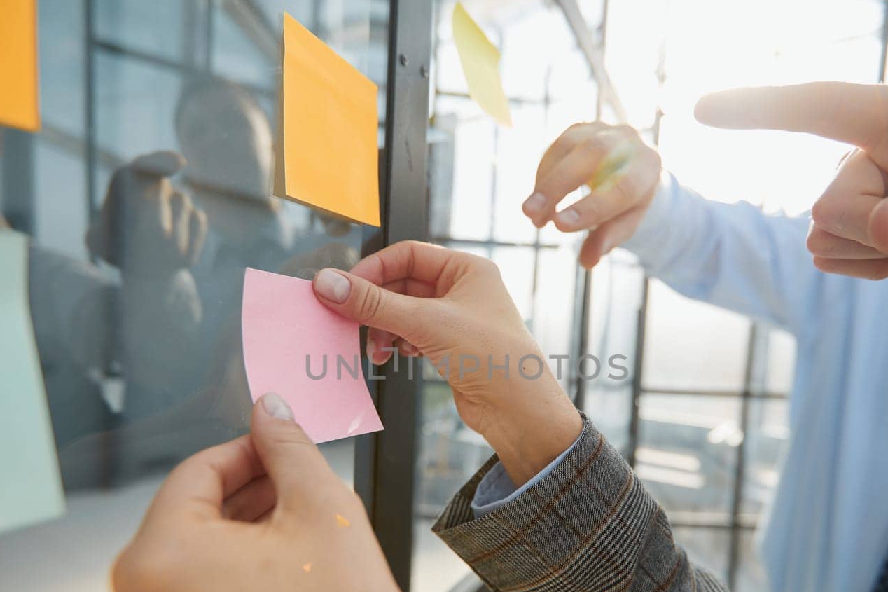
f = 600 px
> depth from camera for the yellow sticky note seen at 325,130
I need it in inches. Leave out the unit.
9.3
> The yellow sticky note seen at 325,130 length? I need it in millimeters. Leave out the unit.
83
